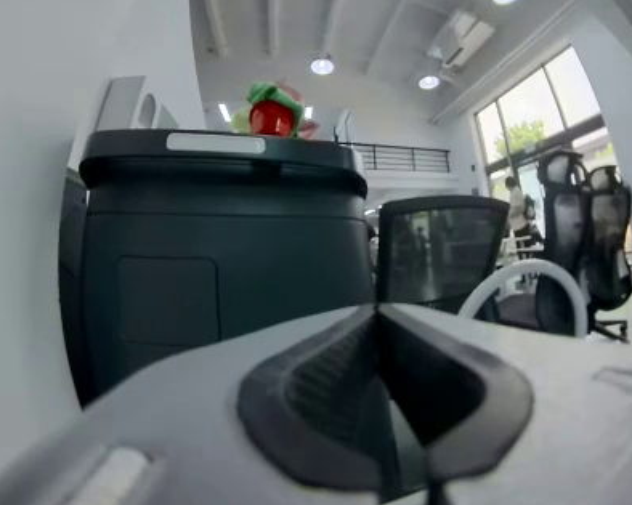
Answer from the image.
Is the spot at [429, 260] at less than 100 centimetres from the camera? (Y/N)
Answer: Y
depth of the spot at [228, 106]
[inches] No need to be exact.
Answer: 196
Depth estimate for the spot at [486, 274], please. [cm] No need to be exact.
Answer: 76
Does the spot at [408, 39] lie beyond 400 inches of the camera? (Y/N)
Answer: N
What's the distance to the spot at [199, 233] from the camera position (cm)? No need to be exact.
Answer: 36
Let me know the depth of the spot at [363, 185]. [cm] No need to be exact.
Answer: 42
